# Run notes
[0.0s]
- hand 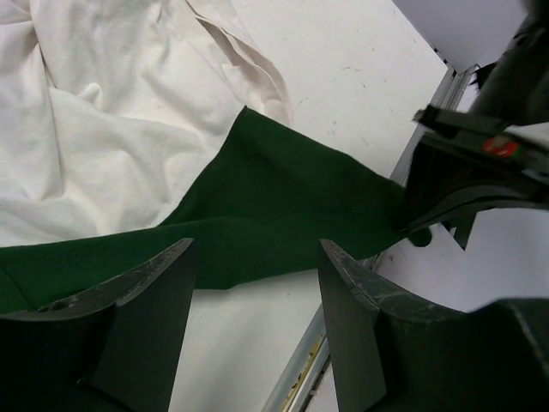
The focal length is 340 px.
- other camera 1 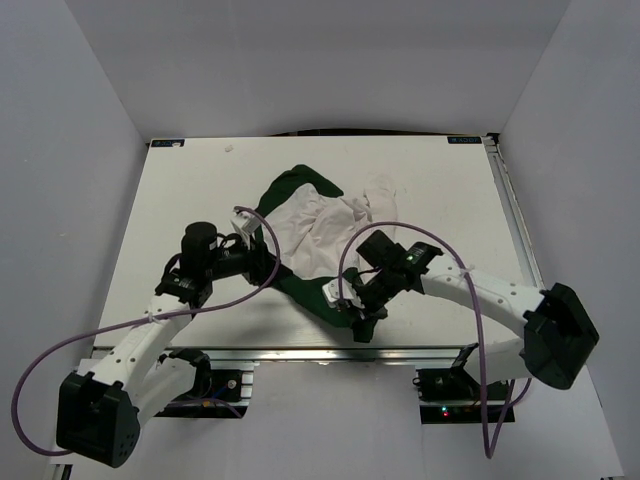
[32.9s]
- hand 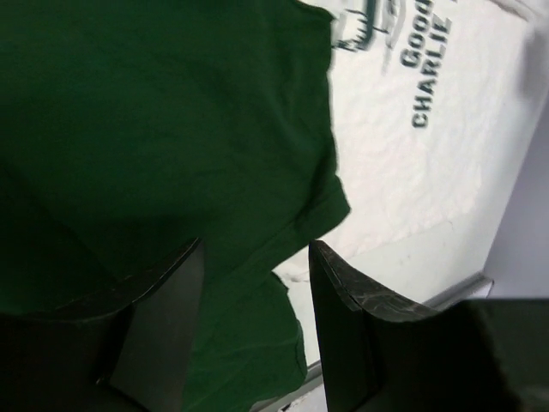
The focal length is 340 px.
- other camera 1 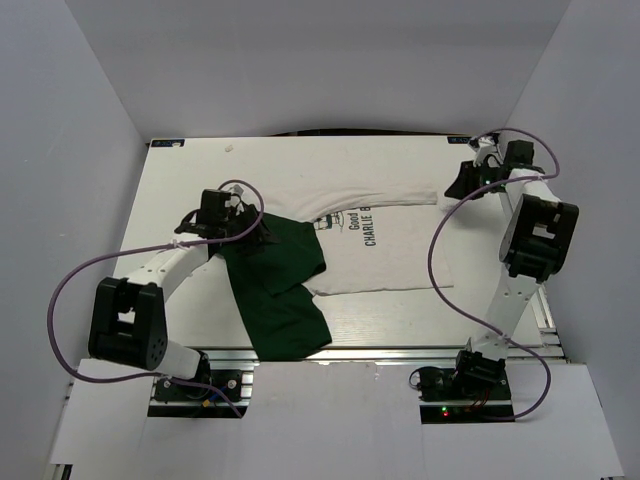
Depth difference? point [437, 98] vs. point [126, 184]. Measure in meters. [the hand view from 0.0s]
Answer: 0.287 meters.
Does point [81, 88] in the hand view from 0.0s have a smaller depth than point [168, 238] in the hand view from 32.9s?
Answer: No.
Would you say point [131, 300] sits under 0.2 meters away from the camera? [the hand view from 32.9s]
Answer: Yes.
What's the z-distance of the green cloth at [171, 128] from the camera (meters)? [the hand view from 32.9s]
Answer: 0.190 meters.
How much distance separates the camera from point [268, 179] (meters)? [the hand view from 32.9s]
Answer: 0.244 meters.
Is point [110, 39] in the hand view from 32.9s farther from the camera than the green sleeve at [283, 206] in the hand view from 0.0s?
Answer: No.
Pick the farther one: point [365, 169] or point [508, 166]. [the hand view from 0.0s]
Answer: Point [365, 169].
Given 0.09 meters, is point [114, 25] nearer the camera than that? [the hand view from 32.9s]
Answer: No.
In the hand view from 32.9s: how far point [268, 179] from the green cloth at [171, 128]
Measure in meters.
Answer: 0.080 meters.
